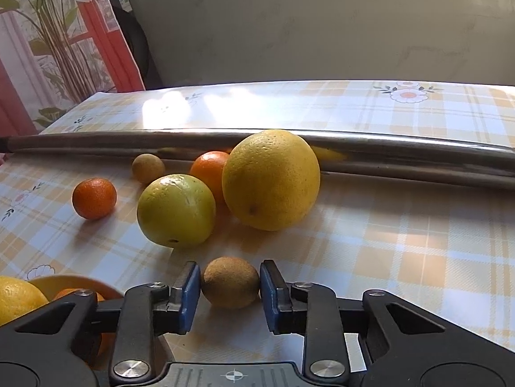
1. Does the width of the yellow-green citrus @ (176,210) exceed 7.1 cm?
no
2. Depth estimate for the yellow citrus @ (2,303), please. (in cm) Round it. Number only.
14
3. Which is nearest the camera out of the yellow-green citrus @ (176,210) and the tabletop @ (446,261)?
tabletop
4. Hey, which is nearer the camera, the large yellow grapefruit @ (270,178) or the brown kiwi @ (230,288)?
brown kiwi
